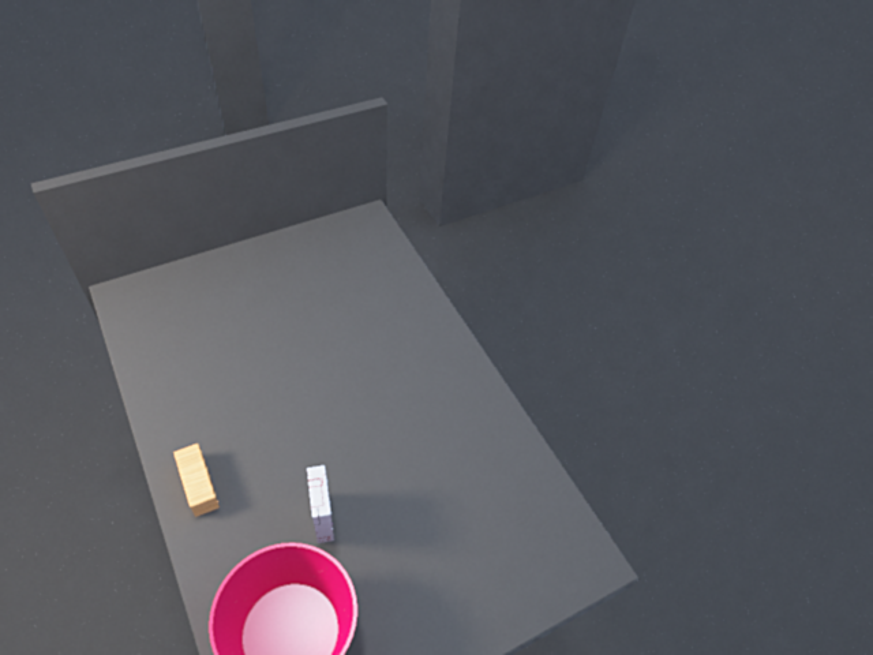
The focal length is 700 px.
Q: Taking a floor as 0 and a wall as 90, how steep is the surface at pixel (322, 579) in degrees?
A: 72
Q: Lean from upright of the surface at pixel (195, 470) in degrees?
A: 89
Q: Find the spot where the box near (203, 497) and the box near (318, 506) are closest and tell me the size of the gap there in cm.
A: 12
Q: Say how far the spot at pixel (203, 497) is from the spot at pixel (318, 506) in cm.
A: 16
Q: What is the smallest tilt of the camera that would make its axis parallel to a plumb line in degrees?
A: 38
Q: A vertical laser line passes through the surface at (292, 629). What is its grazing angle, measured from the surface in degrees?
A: 90
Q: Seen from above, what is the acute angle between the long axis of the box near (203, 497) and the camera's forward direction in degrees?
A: 31
